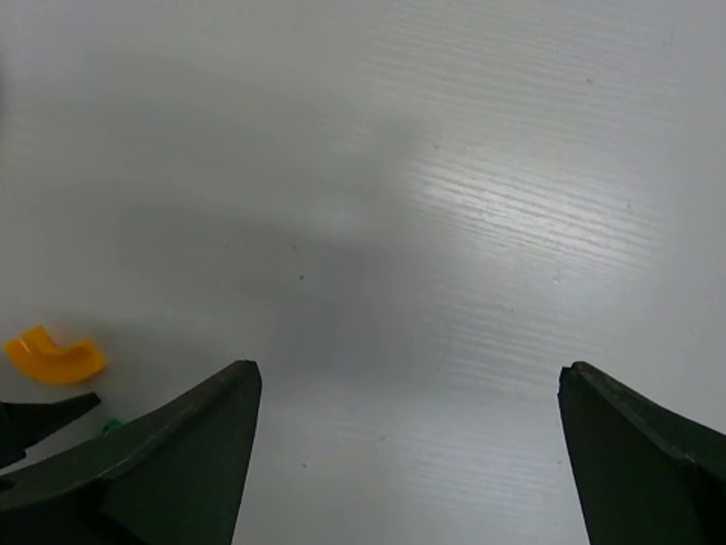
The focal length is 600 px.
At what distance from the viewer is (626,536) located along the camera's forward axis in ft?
0.327

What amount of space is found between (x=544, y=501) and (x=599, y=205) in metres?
0.152

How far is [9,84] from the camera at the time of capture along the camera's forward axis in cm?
27.7

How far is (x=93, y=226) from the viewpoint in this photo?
0.285 metres

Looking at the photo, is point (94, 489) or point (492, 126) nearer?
point (94, 489)

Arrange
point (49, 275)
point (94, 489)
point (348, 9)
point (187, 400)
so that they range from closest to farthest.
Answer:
1. point (94, 489)
2. point (187, 400)
3. point (348, 9)
4. point (49, 275)

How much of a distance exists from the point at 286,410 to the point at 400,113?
15.1cm

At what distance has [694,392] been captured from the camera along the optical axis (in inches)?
11.20

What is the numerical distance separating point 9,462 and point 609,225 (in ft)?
0.830

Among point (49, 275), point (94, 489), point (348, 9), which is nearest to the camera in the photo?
point (94, 489)

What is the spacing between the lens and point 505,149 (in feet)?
0.892

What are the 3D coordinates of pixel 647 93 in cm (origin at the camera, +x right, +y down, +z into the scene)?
(13.1, -8.3, 26.5)

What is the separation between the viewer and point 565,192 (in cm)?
27.3

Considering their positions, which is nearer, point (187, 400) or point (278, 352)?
point (187, 400)

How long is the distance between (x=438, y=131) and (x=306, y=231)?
0.076 metres

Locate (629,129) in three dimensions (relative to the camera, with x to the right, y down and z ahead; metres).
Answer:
(0.124, -0.066, 0.268)

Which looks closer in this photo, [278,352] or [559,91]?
[559,91]

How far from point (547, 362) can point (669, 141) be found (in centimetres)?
11.9

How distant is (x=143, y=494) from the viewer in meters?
0.088

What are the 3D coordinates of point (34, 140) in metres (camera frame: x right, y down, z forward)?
(-0.146, -0.059, 0.280)

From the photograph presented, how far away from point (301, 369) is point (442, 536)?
114 mm

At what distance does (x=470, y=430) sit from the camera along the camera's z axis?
29.2 centimetres

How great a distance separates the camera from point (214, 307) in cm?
28.8
